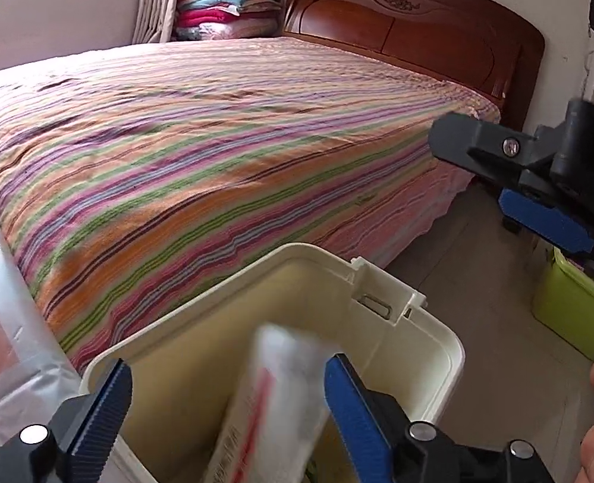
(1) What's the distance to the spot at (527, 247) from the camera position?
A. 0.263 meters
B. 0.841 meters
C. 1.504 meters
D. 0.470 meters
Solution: C.
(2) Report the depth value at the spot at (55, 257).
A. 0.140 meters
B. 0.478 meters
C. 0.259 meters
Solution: C.
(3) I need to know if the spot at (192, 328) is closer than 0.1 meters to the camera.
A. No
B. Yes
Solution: A.
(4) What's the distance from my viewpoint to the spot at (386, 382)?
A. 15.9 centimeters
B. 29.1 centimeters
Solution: B.
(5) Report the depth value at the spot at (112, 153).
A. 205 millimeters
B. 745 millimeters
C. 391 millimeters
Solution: C.
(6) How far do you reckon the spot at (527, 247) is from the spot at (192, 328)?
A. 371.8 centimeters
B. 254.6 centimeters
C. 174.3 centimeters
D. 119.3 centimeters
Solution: C.
